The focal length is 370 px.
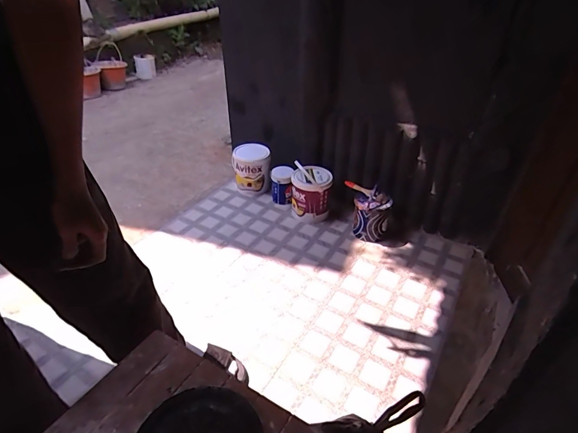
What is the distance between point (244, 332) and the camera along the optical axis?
1188 millimetres

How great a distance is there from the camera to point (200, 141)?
2.469 meters

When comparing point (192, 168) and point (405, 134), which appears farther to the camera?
point (192, 168)

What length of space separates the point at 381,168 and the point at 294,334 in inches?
31.85

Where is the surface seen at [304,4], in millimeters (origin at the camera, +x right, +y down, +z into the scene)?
(59, -818, 1417)

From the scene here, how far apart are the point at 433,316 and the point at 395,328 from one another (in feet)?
0.512

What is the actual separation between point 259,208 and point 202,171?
0.511m

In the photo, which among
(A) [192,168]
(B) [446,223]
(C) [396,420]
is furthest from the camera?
(A) [192,168]

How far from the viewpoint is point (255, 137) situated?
1.933 meters

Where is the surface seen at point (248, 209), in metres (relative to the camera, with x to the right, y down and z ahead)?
(-0.194, -0.031, 1.758)

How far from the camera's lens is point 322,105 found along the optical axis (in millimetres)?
1602

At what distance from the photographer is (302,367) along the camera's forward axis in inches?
43.05

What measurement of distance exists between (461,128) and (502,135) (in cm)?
20.7

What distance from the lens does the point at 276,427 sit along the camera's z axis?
20.51 inches

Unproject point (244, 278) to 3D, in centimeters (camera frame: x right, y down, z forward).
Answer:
(-17.0, 23.6, 139.5)

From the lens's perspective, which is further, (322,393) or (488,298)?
(488,298)

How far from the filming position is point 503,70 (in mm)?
1202

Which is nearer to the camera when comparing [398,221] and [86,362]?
[86,362]

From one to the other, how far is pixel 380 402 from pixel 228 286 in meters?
0.641

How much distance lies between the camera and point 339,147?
1.667 m

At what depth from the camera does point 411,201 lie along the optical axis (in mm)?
1585

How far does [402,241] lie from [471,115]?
59.8 centimetres

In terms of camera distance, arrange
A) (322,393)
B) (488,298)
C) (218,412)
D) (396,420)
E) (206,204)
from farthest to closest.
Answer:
(206,204), (488,298), (322,393), (396,420), (218,412)
